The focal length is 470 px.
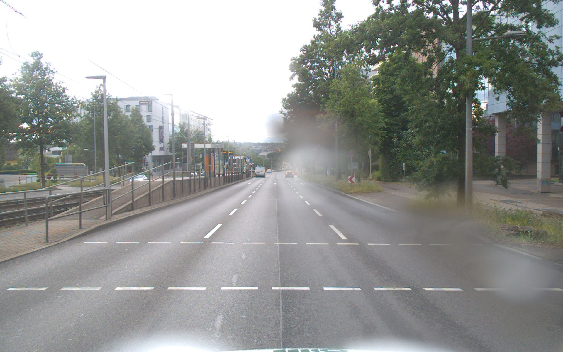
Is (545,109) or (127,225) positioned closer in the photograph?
(127,225)

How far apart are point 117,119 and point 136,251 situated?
68230 mm

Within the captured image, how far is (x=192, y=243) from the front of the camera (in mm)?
10223

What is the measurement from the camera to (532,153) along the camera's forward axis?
5446 centimetres

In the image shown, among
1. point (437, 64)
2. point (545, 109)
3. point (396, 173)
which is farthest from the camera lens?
point (396, 173)

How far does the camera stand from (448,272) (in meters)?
7.56

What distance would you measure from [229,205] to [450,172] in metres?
10.3

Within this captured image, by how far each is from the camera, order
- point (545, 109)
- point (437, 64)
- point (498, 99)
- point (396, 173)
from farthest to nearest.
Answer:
point (396, 173), point (437, 64), point (498, 99), point (545, 109)

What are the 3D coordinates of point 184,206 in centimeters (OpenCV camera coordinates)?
(-438, 140, 2050)

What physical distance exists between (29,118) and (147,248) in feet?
149

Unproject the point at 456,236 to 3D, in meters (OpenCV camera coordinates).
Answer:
(4.20, 1.50, 11.67)

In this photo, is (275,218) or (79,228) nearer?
(79,228)

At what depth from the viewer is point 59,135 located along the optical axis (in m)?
49.6

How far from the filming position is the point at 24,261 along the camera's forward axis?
27.2 feet

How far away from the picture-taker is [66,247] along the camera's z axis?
9912mm

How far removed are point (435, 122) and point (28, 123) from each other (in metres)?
45.7

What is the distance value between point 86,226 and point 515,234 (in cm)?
1072

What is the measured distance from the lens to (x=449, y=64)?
16099mm

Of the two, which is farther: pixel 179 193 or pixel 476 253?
pixel 179 193

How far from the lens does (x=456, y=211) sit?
16024mm

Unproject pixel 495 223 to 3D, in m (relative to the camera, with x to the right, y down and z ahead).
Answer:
(5.50, 1.25, 12.41)

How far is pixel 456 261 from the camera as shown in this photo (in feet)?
27.6

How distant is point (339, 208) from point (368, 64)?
7.09m
